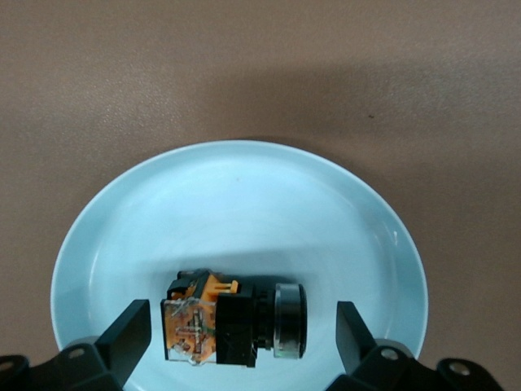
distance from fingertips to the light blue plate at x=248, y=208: 5.8 cm.
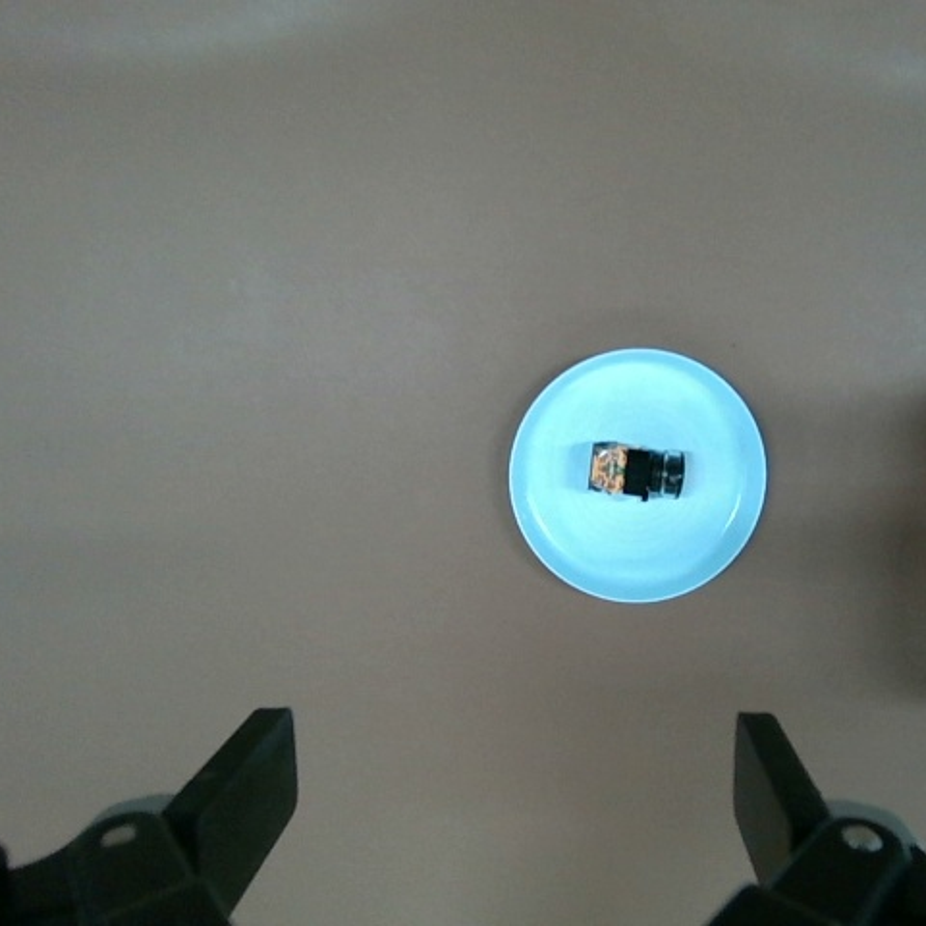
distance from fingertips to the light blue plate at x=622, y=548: 40.4 cm.
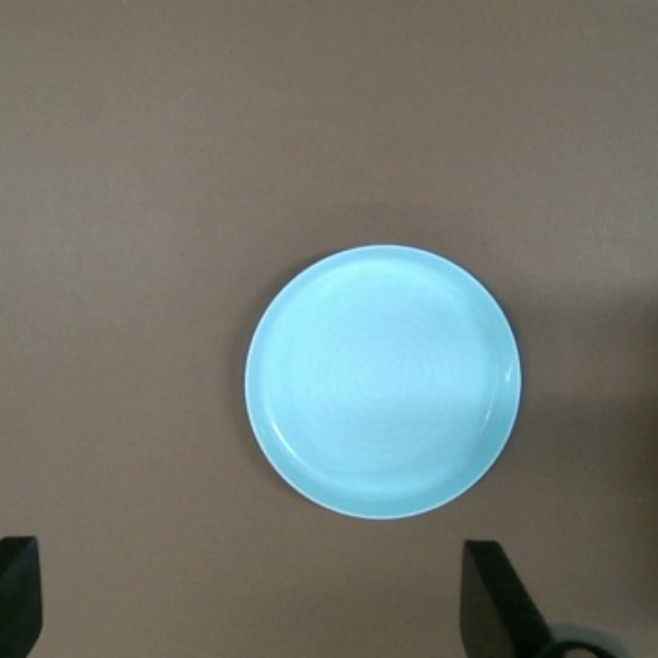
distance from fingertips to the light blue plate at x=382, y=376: 33.8 cm.
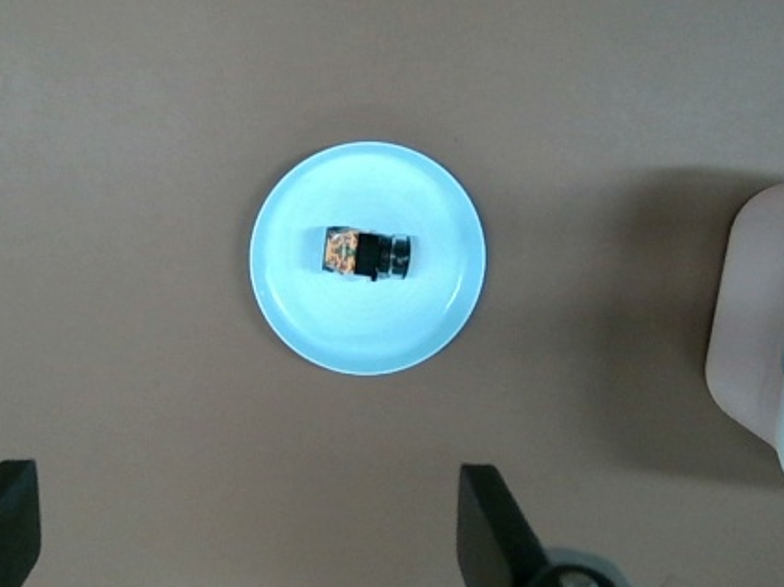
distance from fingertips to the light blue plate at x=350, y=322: 42.3 cm.
